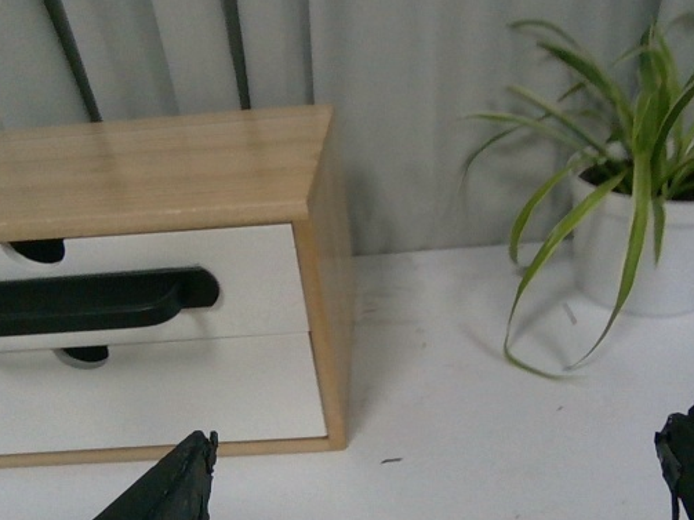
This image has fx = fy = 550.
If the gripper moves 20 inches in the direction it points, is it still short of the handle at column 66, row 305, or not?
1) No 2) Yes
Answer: 1
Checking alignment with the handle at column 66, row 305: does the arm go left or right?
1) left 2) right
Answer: 1
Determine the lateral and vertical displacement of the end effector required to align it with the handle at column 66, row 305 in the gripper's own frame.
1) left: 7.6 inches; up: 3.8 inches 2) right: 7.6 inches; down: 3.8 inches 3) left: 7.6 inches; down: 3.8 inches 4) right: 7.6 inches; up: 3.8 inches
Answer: 3
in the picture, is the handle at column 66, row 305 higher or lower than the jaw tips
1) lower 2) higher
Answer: 2
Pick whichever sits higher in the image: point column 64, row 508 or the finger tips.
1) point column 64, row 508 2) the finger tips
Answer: 2
